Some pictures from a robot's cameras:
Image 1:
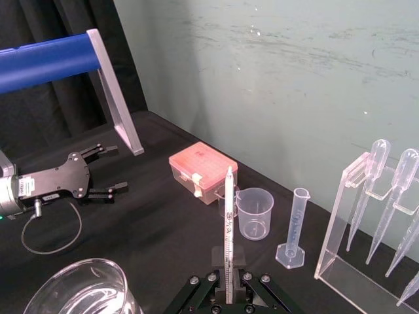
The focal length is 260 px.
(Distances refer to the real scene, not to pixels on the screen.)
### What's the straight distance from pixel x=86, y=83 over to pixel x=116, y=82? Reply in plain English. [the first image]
Straight-line distance, pixel x=86, y=83 to pixel x=116, y=82: 55.4 cm.

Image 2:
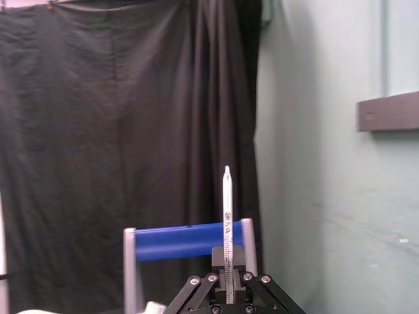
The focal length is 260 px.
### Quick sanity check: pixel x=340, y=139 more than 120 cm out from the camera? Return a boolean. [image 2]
False

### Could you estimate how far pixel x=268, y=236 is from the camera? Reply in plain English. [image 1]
The z-distance from the camera to pixel x=268, y=236 is 41.1 cm.

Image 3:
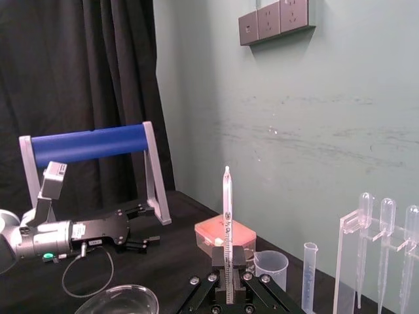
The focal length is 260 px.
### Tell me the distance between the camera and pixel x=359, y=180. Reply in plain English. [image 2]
Measured from the camera, pixel x=359, y=180 is 79.0 cm away.

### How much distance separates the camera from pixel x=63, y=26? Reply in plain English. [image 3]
Relative to the camera, pixel x=63, y=26 sits at a depth of 108.9 cm.

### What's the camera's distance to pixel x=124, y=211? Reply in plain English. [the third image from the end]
The distance from the camera to pixel x=124, y=211 comes out to 48.7 cm.

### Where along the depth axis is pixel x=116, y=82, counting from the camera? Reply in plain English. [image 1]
The distance from the camera to pixel x=116, y=82 is 56.4 cm.

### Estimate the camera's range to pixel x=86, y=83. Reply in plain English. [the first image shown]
Pixel x=86, y=83 sits 101.8 cm from the camera.

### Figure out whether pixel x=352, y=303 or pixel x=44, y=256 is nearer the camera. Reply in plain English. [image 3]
Of the two, pixel x=44, y=256 and pixel x=352, y=303, the one nearest the camera is pixel x=352, y=303.

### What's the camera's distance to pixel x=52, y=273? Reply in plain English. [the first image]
From the lens, pixel x=52, y=273 is about 39.6 cm away.

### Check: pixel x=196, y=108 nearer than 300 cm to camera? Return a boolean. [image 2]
True

